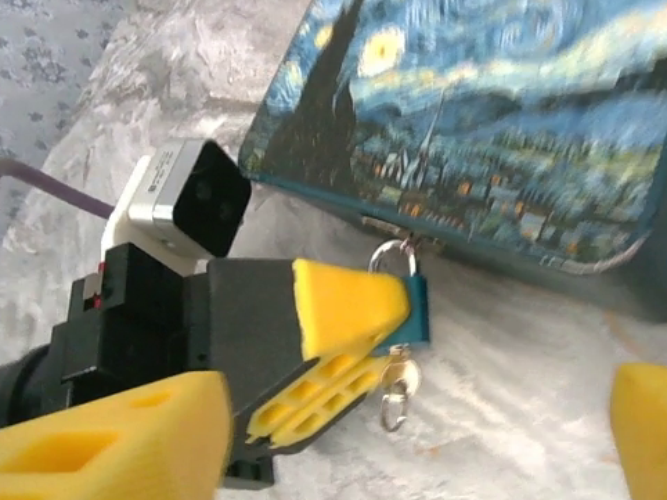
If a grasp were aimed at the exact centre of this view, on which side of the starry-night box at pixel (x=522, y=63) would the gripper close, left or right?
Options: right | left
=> left
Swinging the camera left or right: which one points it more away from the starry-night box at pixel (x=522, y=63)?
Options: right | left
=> left
